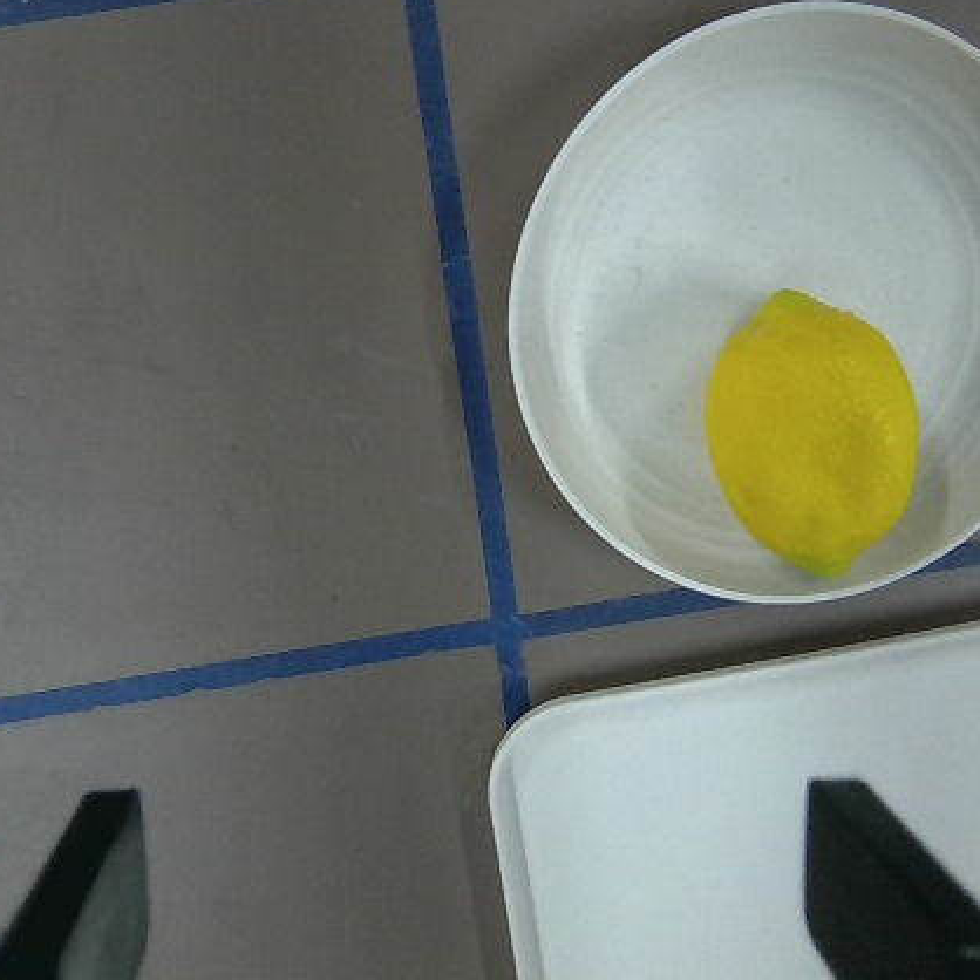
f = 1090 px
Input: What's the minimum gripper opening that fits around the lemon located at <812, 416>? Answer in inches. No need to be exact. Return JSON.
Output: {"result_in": 3}
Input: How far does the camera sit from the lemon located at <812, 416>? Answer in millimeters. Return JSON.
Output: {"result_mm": 334}
